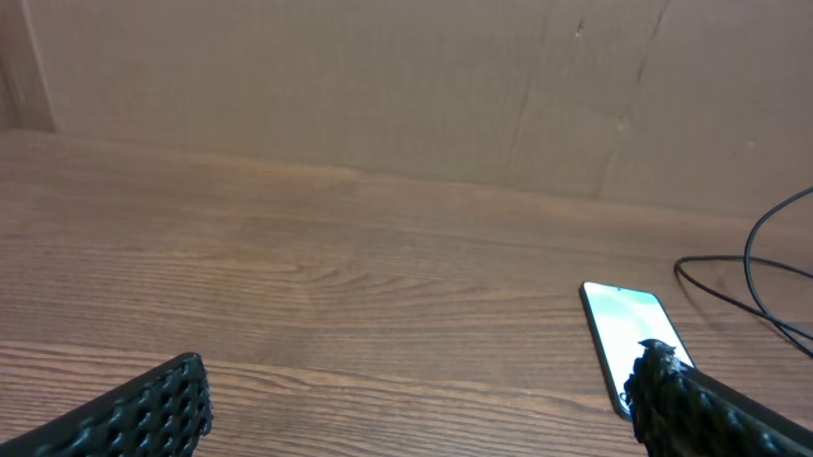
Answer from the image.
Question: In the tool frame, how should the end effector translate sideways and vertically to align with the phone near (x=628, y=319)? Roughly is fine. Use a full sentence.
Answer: The in-plane displacement from the gripper axis to the phone near (x=628, y=319) amounts to 0.20 meters to the right and 0.17 meters down.

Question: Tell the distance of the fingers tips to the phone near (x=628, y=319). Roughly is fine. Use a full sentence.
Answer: The phone near (x=628, y=319) lies roughly 0.35 meters from the fingertips.

